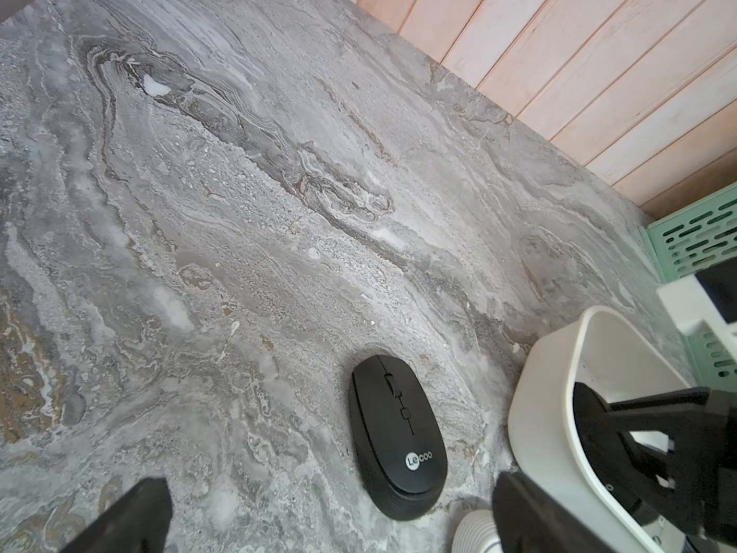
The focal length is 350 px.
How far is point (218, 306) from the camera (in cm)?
22.9
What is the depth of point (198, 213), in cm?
24.9
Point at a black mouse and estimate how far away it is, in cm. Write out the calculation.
Pixel: (401, 455)
Opposite edges: (354, 447), (437, 425)
Size in pixels = √((437 − 354)² + (447 − 425)²) = 86 px
Physical size ≈ 5.6 cm
Depth = focal length × physical size / size in pixels = 350 × 5.6 / 86 = 22.8 cm
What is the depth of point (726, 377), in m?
0.419
